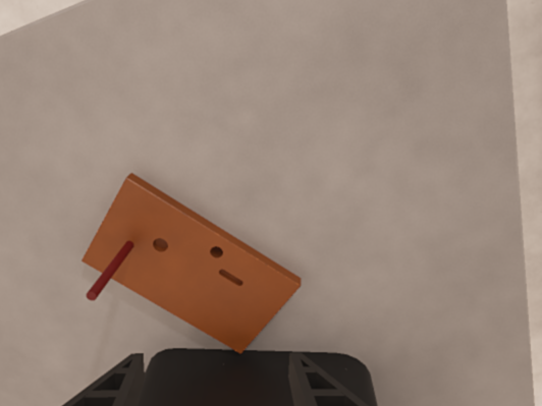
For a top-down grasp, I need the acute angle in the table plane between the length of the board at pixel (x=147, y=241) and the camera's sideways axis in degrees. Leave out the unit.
34
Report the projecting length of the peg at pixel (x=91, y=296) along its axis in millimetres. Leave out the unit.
57
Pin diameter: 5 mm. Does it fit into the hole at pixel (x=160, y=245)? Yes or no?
yes
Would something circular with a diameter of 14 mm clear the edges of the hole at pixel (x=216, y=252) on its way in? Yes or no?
no
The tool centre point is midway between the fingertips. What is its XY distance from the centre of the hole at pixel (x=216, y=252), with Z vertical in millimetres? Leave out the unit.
20
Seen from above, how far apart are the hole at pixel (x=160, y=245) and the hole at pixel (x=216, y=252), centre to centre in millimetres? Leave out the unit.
36
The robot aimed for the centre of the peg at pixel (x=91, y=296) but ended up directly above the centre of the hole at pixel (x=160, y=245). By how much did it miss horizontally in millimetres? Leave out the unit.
20
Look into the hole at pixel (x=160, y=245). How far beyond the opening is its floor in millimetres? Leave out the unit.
5
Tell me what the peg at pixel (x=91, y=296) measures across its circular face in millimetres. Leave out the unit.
6
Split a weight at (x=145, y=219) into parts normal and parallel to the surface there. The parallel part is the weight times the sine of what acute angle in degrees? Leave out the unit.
0
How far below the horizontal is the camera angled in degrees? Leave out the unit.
68
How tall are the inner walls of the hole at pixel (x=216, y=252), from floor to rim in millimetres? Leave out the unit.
8
